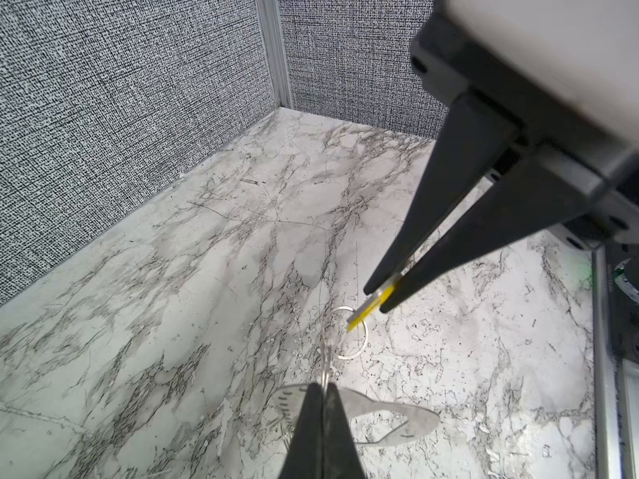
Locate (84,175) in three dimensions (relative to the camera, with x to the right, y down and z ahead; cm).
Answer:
(-41.2, -10.4, 47.0)

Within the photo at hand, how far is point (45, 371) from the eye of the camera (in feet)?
1.069

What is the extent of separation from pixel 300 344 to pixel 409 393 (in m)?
0.128

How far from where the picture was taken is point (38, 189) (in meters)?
0.427

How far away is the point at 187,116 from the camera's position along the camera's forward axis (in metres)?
0.595

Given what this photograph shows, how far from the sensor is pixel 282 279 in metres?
0.384

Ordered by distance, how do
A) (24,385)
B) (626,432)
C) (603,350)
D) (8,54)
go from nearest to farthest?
(626,432) < (603,350) < (24,385) < (8,54)

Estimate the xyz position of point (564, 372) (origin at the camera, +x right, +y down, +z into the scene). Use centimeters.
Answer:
(25.8, 13.1, 27.8)

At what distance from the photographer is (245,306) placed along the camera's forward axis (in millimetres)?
360

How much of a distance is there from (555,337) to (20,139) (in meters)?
0.755

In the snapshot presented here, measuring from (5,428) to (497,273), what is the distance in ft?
1.994

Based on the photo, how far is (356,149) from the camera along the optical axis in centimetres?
58.6

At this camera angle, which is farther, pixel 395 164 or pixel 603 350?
pixel 395 164

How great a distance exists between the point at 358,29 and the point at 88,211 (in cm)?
65.0

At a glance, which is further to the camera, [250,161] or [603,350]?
[250,161]

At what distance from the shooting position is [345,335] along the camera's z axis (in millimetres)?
323

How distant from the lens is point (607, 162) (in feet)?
0.231

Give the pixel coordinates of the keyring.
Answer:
(366,339)
